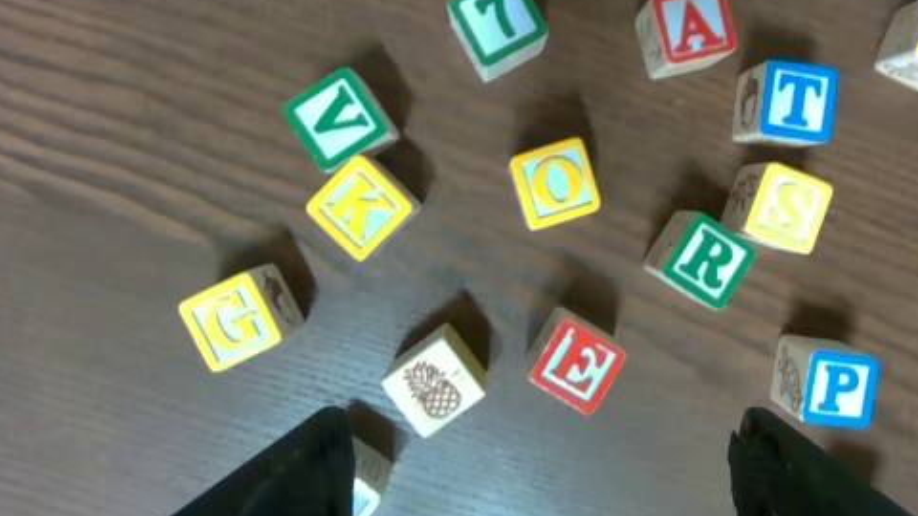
Vertical direction of the green cube located at (335, 115) from the plain yellowish cube located at (241, 316) in the frame: up
direction to move the pineapple block located at (433, 383) to reach the plain yellowish cube located at (241, 316), left or right: left
The vertical direction in the picture that takes the green cube located at (335, 115) to the pineapple block located at (433, 383) is down.
As viewed by the camera, the green cube located at (335, 115) sits, relative to the gripper fingers, on the left.
